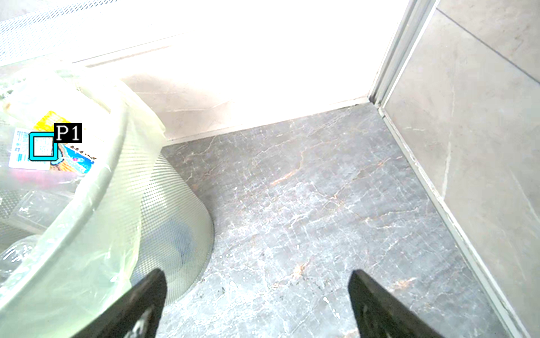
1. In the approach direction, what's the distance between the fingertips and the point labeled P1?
roughly 16.0 cm
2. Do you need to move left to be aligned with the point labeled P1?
yes
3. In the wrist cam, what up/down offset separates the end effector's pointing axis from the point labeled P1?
up: 0.6 cm
